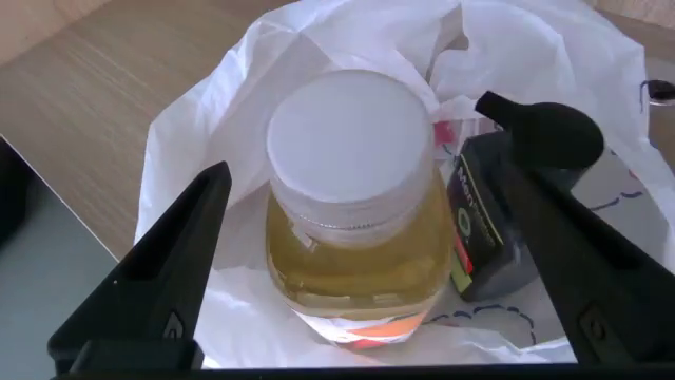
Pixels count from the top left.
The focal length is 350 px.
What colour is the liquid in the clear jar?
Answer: Yellowish gold
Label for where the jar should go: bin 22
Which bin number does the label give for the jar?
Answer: The label says the jar should go in bin 22.
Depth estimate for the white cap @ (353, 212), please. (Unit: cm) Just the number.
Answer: 8.2
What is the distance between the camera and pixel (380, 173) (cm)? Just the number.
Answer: 8.4
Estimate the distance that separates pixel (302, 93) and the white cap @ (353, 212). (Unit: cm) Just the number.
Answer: 3.8
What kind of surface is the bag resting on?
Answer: It is resting on a brown surface that looks like wood.
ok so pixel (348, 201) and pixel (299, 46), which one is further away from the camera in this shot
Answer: pixel (299, 46)
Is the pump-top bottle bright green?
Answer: No, the bottle with the pump top is mostly black.
